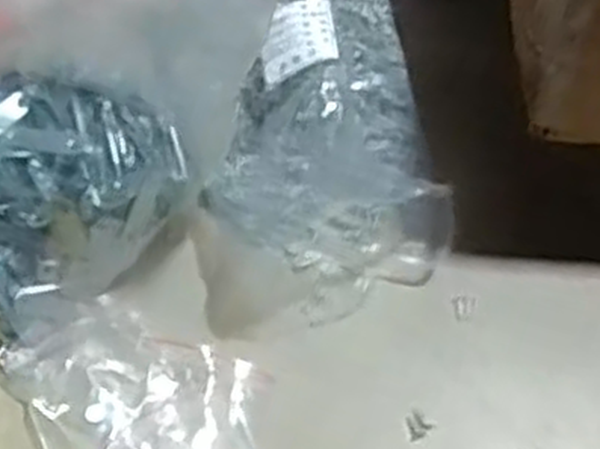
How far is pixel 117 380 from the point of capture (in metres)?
0.54

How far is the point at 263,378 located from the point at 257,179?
11.5 cm

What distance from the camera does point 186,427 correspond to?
525 mm

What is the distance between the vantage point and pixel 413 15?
0.67m

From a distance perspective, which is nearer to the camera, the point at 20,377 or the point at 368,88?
the point at 20,377

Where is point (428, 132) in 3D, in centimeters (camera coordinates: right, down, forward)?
(8.2, -6.0, 68.5)

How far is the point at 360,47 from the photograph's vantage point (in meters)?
0.59

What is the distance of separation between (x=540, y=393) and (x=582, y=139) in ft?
0.44

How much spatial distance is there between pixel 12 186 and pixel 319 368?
18.7cm

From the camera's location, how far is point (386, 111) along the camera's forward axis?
607 mm

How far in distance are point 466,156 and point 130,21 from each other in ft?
0.77

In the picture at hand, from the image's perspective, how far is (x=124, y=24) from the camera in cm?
66.3

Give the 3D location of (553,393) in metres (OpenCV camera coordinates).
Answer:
(0.131, 0.088, 0.558)

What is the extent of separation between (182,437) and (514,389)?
0.575 ft

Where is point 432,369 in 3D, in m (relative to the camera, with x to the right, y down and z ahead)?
(0.070, 0.077, 0.561)

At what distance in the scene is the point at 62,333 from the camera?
1.794 ft

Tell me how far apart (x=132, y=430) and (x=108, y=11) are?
284mm

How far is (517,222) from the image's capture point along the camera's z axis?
697 mm

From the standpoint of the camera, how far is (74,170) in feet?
1.77
